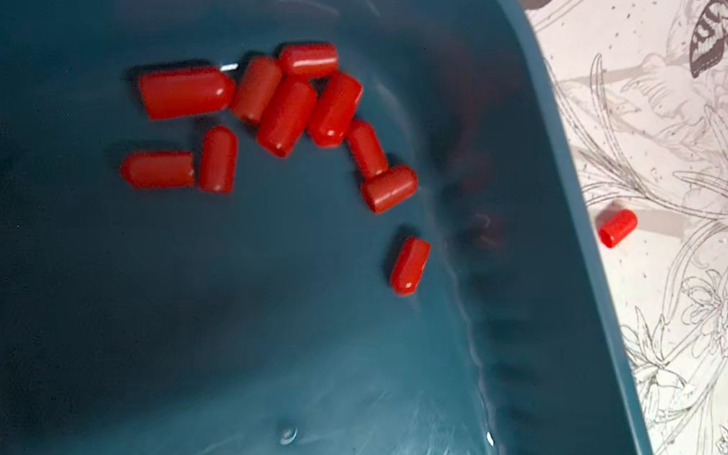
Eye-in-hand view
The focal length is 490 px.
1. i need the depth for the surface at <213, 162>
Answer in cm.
15 centimetres.
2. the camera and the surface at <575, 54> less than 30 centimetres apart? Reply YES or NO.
YES.
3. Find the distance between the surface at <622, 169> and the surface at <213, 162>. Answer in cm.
16 centimetres.
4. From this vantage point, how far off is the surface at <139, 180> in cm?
15 centimetres.
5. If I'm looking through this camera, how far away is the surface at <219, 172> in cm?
15 centimetres.
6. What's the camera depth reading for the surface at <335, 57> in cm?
16 centimetres.
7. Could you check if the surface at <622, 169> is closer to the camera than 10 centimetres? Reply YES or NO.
NO.
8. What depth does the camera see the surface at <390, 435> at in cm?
16 centimetres.
